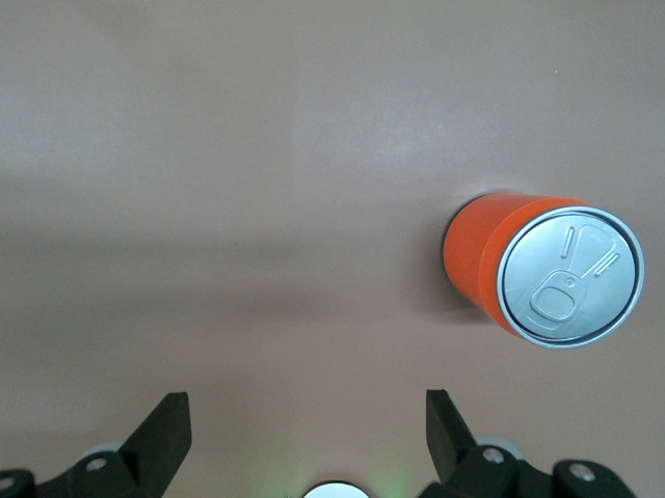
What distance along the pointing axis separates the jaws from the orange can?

28 cm

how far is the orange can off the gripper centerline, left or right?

25 cm to the right

